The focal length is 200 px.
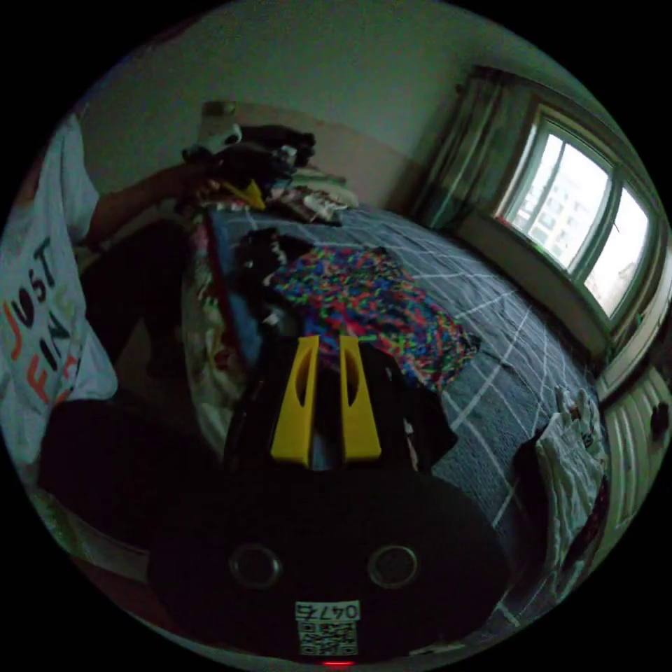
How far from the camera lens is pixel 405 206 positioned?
6.791 feet

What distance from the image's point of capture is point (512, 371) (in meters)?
0.533

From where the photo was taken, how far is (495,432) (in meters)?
0.348

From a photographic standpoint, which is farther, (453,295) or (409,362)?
(453,295)

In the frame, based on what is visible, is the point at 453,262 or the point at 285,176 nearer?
the point at 285,176

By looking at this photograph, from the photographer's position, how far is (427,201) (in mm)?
1841

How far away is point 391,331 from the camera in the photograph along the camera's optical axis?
459 mm

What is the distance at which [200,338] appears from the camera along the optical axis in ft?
1.086

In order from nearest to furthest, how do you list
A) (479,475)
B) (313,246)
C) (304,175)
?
1. (479,475)
2. (313,246)
3. (304,175)

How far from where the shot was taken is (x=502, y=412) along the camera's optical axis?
0.395 metres

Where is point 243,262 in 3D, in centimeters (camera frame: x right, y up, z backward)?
(-25.1, 20.9, -47.9)

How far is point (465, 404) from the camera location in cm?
38.7

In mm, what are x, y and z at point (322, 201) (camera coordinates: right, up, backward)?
(-70, 729, -896)

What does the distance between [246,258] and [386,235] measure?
87.8 centimetres

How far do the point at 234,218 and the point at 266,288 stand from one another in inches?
21.54

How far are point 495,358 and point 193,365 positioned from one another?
855 millimetres

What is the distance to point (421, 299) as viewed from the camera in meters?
0.603

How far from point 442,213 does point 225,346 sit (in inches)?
99.67

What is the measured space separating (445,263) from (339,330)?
1.045 m

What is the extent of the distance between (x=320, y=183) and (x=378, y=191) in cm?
110.1

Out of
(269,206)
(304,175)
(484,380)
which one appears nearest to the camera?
(484,380)

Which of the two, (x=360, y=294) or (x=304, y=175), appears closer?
(x=360, y=294)

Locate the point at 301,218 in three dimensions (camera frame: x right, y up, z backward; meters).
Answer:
(-0.162, 0.571, -0.824)
